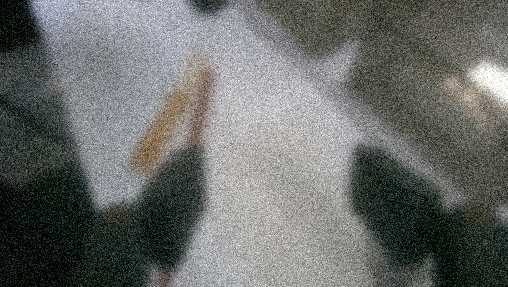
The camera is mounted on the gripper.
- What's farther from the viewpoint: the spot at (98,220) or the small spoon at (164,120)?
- The small spoon at (164,120), I'd say.
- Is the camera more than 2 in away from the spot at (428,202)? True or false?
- true
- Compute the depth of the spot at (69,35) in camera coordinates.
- 11.6 in or so.
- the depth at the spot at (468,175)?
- That's 7.0 in.
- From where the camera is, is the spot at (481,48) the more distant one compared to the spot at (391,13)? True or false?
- true
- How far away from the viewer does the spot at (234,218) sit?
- Roughly 7.6 in from the viewpoint.
